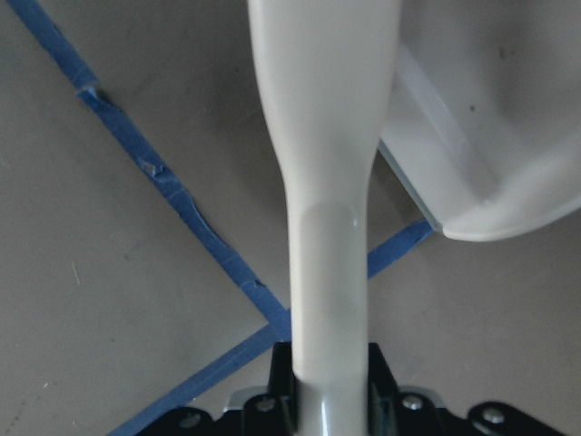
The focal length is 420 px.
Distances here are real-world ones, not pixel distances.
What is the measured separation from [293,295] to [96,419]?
14.6cm

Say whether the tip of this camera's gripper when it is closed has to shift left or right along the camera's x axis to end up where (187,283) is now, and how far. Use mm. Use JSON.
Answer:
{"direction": "left", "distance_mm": 61}

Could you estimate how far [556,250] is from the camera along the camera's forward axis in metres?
0.18

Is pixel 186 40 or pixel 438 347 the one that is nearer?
pixel 186 40

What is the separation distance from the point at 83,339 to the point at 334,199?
15.0 cm

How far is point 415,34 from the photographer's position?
16.6 centimetres

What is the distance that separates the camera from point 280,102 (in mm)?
118

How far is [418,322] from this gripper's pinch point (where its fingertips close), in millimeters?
55

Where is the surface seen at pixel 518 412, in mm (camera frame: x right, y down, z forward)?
(57, 49, 106)

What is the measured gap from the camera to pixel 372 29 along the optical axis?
4.40 inches

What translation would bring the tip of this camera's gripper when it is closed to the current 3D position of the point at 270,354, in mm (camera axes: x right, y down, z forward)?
(-23, 6, 37)

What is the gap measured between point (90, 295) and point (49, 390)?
56 millimetres

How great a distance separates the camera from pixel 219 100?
0.17 metres

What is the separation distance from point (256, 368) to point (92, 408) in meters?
0.09

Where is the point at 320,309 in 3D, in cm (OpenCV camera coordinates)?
(0.8, 2.7, 12.6)

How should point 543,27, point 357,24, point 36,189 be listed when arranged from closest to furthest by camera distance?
1. point 357,24
2. point 543,27
3. point 36,189

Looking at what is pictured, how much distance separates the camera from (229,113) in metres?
0.17

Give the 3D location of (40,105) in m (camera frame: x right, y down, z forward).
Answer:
(-0.108, -0.048, 0.179)

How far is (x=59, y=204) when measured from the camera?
0.615 feet

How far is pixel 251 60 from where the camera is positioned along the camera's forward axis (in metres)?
0.17

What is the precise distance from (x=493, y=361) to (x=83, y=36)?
0.23 meters

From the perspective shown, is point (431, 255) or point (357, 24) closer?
point (357, 24)

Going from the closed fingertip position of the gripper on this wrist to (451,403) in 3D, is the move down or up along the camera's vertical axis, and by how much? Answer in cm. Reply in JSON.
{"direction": "down", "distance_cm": 2.9}

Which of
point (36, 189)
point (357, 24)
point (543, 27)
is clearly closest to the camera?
point (357, 24)

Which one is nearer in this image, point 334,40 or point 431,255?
point 334,40

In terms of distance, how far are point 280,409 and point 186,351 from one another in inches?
3.93

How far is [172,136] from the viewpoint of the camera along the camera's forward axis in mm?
179
